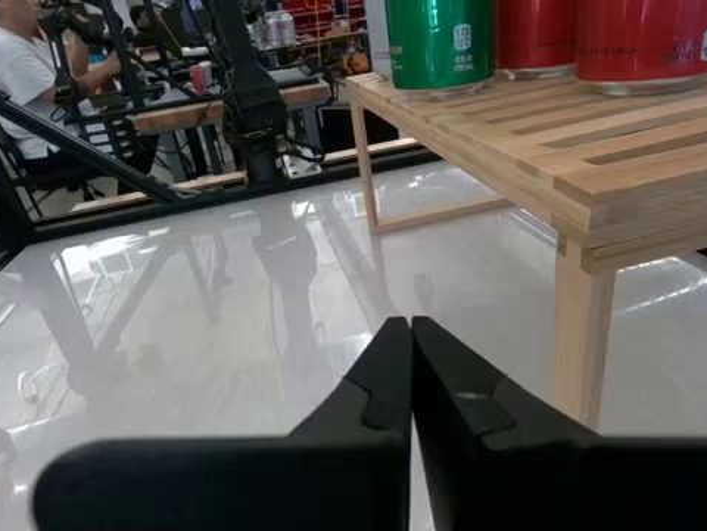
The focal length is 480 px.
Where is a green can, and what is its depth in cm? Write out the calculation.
Pixel: (441, 28)
Edges: (391, 49), (492, 49)
Size in the image = 492 - 391 = 101 px
Physical size: about 6.2 cm
Distance = focal length * physical size / size in the image = 480 * 6.2 / 101 = 29.5 cm
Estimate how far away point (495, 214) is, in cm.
55.2
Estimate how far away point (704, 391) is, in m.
0.285
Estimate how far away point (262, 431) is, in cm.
30.7
